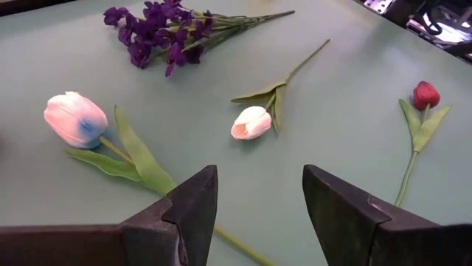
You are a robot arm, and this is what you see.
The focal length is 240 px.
[request] After mirroring the image left-to-right, is the purple bloom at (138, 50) on the right or left side?
[reply] right
[request] Would pushing the purple bloom toward the gripper mean moving it leftward in the camera's view?
[reply] no
